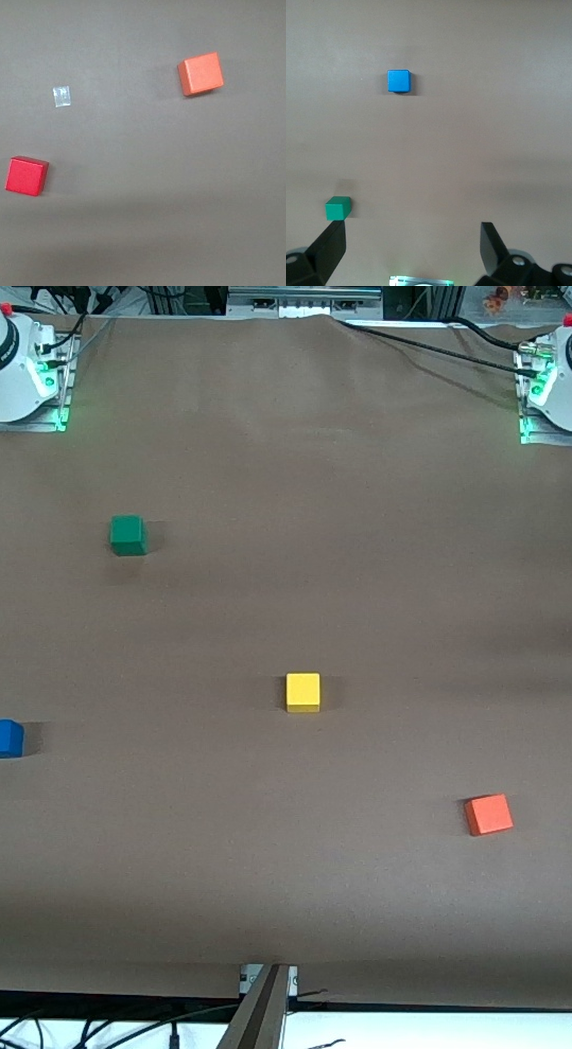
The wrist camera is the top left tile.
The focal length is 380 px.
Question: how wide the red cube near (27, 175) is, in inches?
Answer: around 2.3 in

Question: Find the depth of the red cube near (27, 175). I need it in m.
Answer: around 0.547 m

